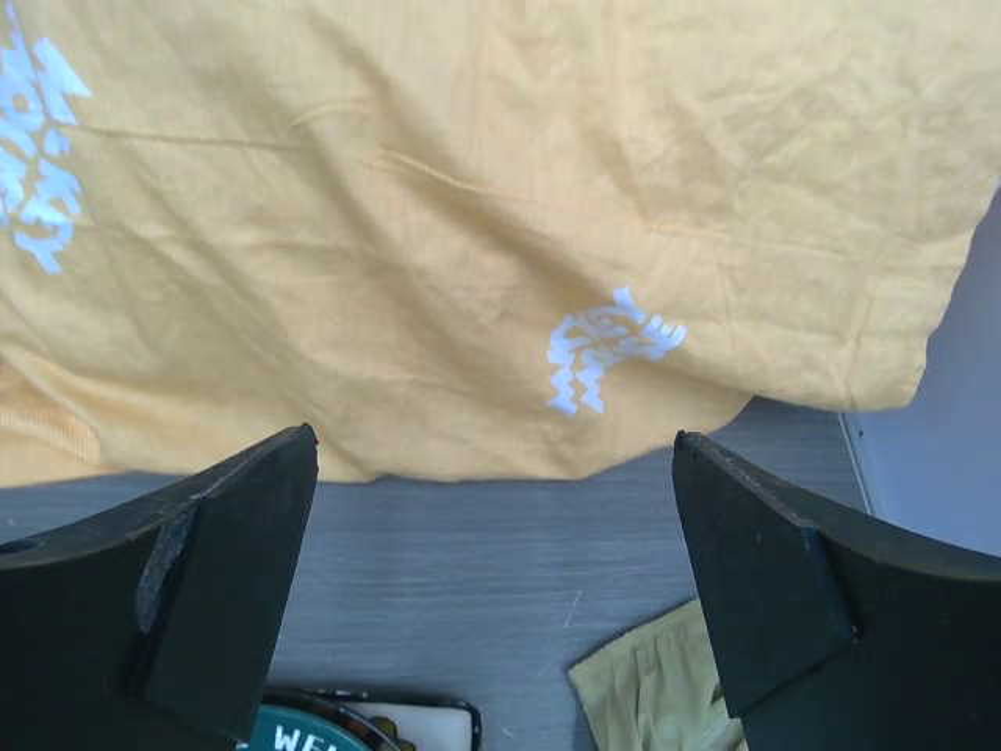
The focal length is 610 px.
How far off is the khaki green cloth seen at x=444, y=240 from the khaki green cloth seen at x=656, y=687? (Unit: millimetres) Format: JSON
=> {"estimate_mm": 271}
